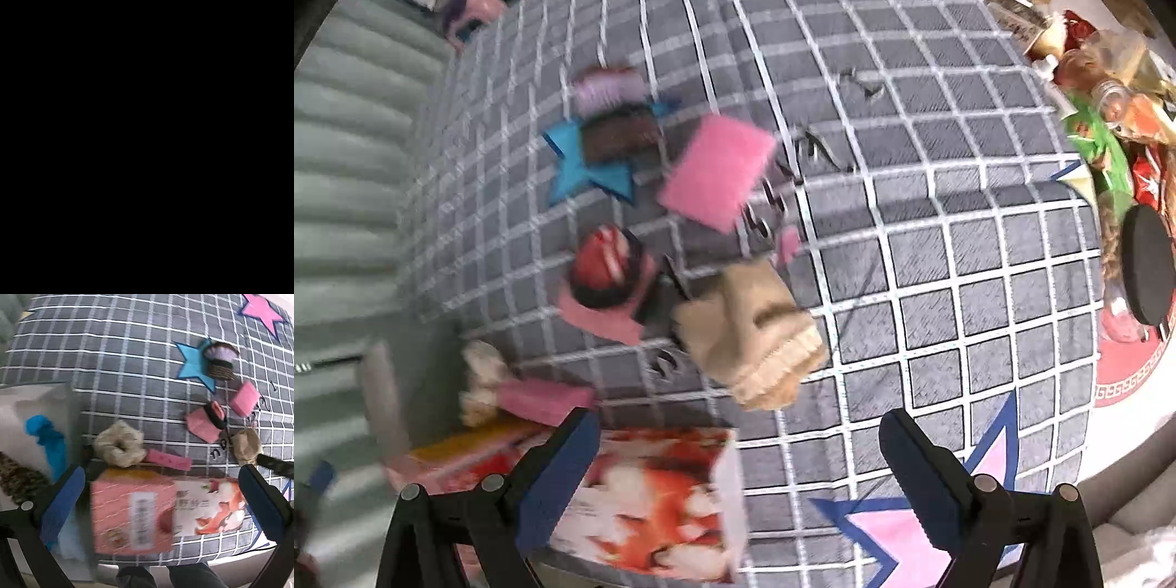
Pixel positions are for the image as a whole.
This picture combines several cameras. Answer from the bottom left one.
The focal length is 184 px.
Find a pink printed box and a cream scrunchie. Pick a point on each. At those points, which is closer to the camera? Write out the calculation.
Pink printed box: pixel (142, 515), depth ≈ 15.0 cm
Cream scrunchie: pixel (118, 446), depth ≈ 27.5 cm
Comparison: 15.0 < 27.5
Answer: pink printed box
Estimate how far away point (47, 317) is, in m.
0.31
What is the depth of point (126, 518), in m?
0.15
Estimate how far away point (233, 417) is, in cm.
35.5
